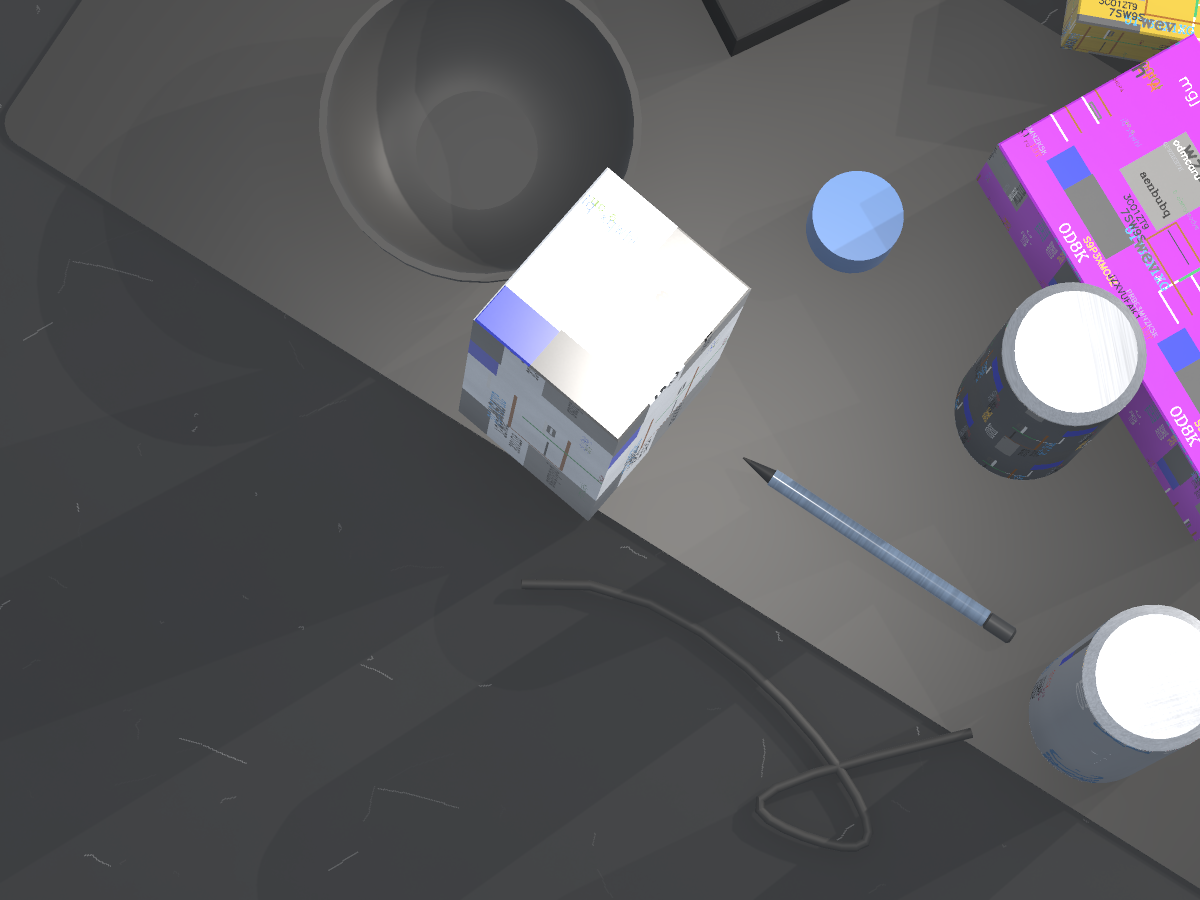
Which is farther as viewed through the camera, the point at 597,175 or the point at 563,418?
the point at 597,175

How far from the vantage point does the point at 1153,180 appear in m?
1.706

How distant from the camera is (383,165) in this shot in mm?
1742

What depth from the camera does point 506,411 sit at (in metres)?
1.660

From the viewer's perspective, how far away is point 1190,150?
170.9 centimetres

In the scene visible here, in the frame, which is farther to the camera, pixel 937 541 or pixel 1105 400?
pixel 937 541

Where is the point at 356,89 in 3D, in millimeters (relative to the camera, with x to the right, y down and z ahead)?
(-94, -140, 1730)

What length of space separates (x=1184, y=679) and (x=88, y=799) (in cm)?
42.1

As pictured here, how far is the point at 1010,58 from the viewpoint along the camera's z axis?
69.81 inches

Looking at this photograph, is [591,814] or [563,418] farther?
[591,814]

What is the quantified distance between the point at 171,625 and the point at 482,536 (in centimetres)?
12.5

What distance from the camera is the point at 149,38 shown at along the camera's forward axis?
5.754ft

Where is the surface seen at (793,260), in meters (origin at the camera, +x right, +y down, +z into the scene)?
(0.076, -0.074, 1.755)

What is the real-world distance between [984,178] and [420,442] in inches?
9.61

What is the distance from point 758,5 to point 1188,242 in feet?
0.630

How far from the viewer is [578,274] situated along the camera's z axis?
1.559m

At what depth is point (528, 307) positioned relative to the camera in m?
1.556

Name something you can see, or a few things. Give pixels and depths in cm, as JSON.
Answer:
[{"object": "pen", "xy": [885, 552], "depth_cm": 173.0}]
